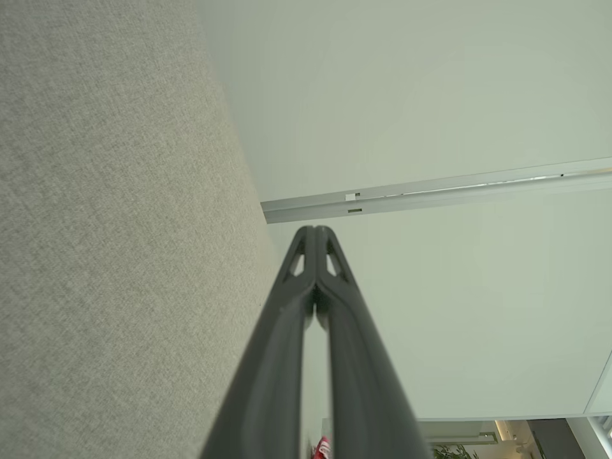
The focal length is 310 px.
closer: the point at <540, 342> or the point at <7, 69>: The point at <7, 69>.
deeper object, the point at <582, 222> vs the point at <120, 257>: The point at <582, 222>.
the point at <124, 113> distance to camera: 19.3 centimeters.
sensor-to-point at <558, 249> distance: 74.7 centimeters.
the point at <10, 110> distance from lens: 12.6 centimeters.
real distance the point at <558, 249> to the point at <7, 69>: 97.6 centimeters.
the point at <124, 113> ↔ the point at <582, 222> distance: 92.4 centimeters.
